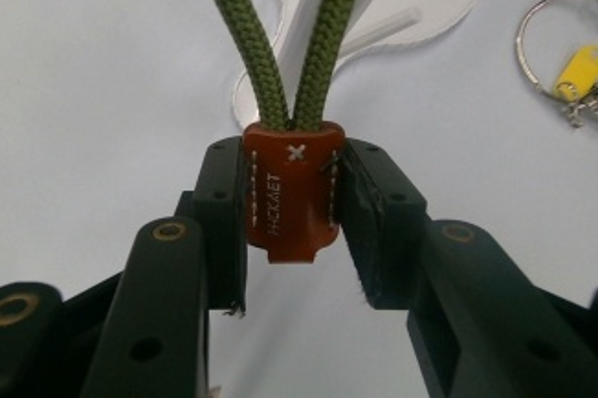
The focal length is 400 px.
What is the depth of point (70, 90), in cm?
25.7
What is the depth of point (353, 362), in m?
0.272
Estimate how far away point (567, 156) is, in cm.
29.7
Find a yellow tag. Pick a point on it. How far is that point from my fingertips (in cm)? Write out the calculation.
Where the fingertips would meet: at (285, 160), depth ≈ 10.8 cm
Yellow tag: at (587, 63), depth ≈ 29.2 cm
Forward = object depth − fingertip depth = 29.2 − 10.8 = 18.4 cm
Right of the fingertips ≈ 23.2 cm
Down from the fingertips ≈ -8.0 cm
Total distance = √(forward² + right² + down²) = √(18.4² + 23.2² + (-8.0)²) = 30.7 cm
